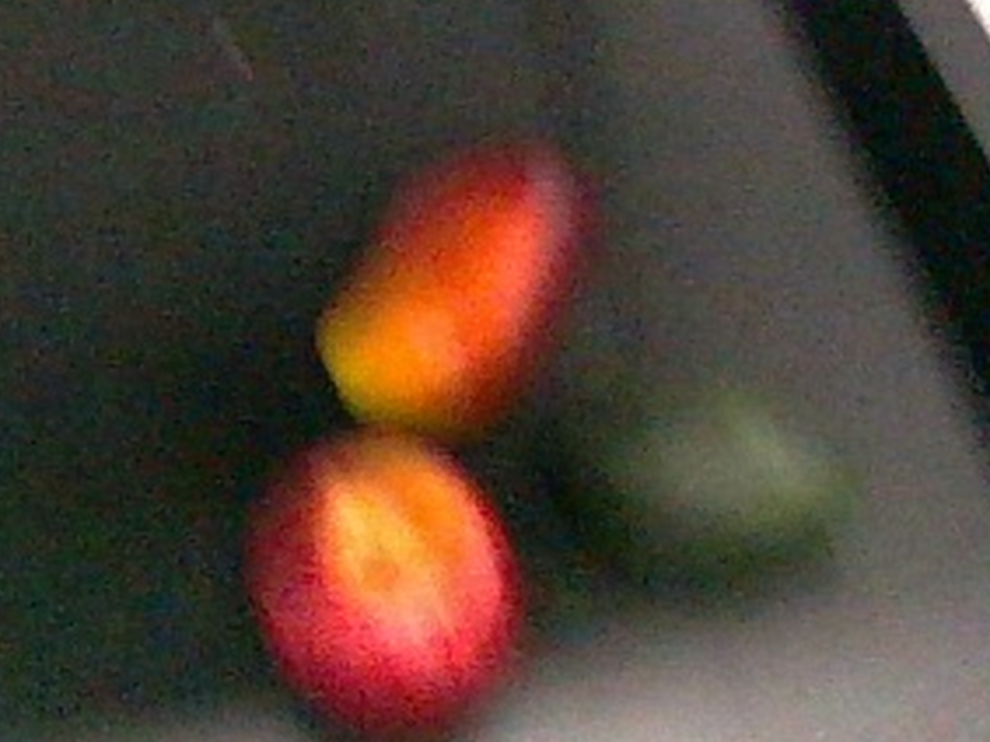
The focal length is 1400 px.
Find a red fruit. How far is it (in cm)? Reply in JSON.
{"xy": [386, 579], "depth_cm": 39.1}
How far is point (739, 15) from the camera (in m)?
0.612
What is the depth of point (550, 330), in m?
0.509
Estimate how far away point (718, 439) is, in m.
0.428
